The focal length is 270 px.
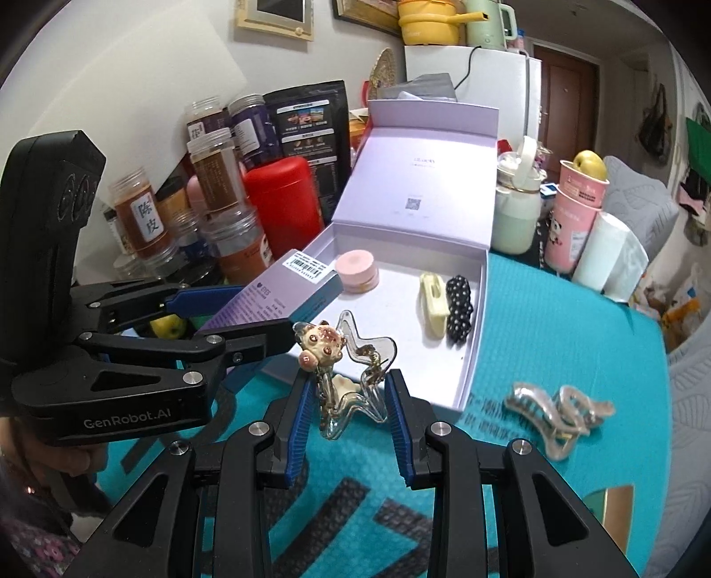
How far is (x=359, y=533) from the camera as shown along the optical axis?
0.513ft

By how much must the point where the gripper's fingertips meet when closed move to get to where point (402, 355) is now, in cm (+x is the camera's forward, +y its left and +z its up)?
(14.7, -5.3, -1.6)

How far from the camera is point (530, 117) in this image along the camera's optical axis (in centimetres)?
63.0

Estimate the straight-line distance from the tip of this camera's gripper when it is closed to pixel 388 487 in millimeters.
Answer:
128

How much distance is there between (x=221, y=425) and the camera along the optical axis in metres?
0.232

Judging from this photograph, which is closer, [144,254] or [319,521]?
[319,521]

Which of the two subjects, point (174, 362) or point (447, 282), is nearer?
point (174, 362)

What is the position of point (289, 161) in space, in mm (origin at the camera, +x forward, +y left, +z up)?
(345, 87, 202)

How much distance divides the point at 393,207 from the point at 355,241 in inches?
2.90

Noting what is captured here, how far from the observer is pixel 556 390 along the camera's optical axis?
0.216m

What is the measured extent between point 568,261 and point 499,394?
0.281 m

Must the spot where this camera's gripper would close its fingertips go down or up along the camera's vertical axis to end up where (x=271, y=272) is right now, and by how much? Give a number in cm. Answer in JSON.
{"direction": "up", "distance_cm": 5.6}

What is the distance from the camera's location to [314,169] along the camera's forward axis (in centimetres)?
41.5

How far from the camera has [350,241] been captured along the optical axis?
1.290ft

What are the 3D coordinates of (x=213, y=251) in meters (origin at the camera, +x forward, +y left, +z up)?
(0.324, 0.179, 0.068)

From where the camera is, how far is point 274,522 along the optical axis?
0.539ft

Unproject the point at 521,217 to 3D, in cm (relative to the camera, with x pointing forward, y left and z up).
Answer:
(33.8, -25.7, 13.0)

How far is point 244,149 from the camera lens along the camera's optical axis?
13.44 inches

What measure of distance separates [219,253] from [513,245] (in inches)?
17.09

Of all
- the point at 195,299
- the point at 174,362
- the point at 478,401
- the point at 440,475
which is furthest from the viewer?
the point at 478,401

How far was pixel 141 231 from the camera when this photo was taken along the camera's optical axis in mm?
266

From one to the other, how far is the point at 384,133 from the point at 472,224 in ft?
0.779

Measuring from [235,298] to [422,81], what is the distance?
2.054ft

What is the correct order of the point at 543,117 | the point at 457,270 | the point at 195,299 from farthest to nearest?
the point at 543,117, the point at 457,270, the point at 195,299

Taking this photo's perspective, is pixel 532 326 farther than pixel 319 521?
Yes

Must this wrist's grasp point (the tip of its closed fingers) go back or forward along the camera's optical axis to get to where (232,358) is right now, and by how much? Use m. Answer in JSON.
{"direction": "back", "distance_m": 0.021}

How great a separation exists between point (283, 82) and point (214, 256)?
1.550ft
